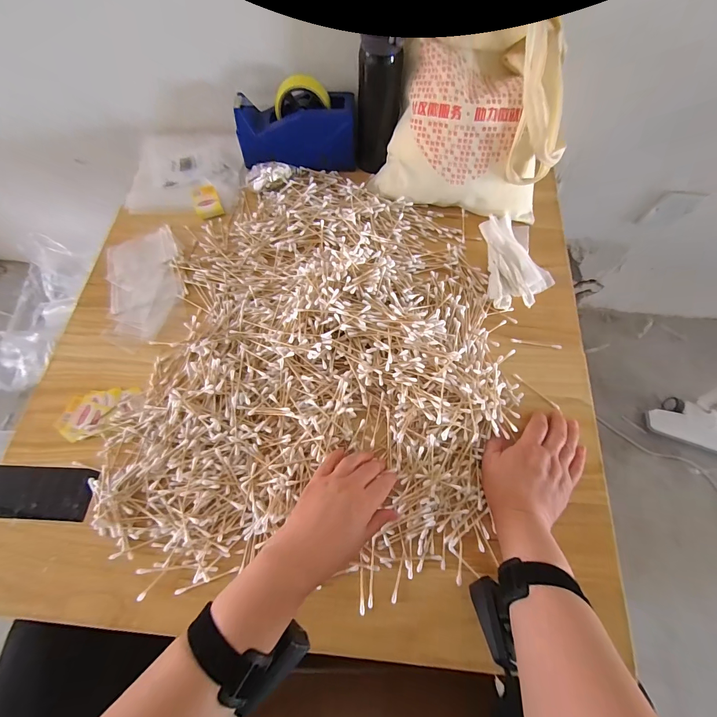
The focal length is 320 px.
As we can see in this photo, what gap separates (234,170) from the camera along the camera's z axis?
0.595 meters

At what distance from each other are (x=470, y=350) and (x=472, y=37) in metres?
0.421

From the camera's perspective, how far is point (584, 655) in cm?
22.8

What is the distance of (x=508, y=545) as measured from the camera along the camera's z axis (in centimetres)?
33.3

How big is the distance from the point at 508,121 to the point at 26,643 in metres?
0.894

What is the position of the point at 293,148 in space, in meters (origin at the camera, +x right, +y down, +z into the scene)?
(-0.112, -0.361, 0.554)

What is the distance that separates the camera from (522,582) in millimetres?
295

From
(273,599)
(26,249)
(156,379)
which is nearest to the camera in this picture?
(273,599)

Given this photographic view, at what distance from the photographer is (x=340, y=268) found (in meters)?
0.449

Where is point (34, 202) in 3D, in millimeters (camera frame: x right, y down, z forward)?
(-1010, -487, 1006)

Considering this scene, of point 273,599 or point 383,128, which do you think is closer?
point 273,599

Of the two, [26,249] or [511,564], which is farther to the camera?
[26,249]

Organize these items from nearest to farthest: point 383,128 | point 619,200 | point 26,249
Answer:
point 383,128, point 619,200, point 26,249

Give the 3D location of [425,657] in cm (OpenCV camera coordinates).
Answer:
(7.2, 32.1, 34.6)

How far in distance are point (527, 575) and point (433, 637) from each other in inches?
5.45

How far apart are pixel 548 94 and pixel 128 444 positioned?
725 millimetres

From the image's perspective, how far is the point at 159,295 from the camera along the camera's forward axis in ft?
1.667

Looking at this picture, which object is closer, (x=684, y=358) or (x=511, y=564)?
(x=511, y=564)

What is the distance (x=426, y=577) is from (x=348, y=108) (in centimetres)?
67.8

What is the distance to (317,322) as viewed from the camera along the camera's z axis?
1.441ft

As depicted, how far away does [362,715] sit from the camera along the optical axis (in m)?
0.441

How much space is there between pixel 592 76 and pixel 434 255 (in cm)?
50.9

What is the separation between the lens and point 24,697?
36.5 centimetres
